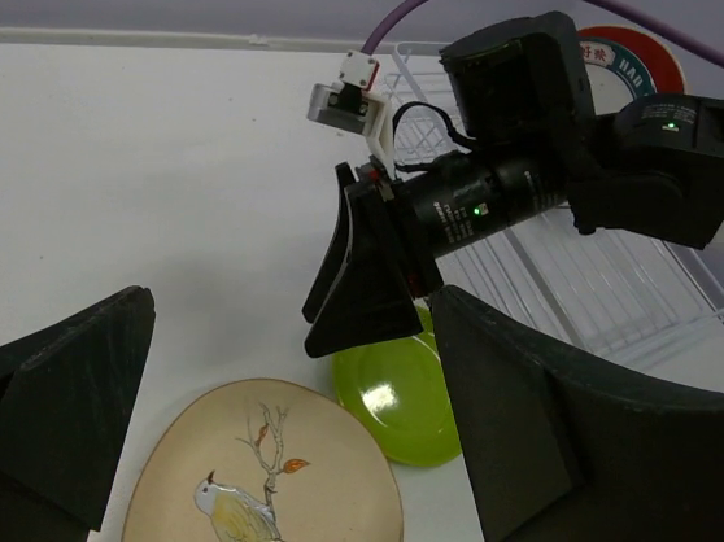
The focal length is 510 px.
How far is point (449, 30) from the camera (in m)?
0.81
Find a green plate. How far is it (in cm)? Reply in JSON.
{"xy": [388, 383], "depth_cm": 46.4}
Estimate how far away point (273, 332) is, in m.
0.46
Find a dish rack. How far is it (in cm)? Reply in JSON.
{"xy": [615, 294], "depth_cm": 63.5}
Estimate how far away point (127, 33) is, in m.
0.60
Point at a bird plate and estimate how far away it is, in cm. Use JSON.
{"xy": [264, 460], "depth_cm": 38.8}
